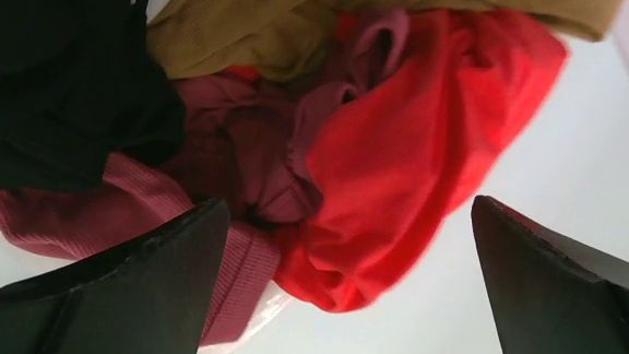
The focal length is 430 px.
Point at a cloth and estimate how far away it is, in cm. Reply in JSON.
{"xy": [401, 155], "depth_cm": 19.7}
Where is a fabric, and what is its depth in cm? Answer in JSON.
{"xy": [85, 95], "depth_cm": 14.2}
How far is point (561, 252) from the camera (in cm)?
9.3
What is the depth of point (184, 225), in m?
0.11
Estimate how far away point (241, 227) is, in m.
0.21
